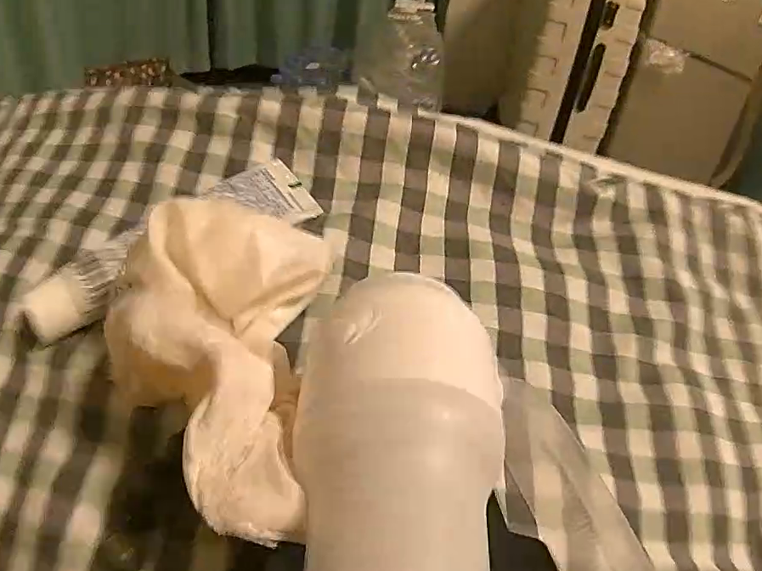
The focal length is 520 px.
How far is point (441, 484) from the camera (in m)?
0.090
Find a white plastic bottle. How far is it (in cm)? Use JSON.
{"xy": [400, 403], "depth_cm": 9.5}
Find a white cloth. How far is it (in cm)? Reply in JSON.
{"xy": [216, 276], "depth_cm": 12.0}
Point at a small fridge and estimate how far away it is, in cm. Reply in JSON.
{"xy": [707, 23], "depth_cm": 100.6}
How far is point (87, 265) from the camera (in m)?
0.155
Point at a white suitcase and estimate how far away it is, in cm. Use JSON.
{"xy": [579, 19], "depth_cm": 106.9}
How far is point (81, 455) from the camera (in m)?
0.135
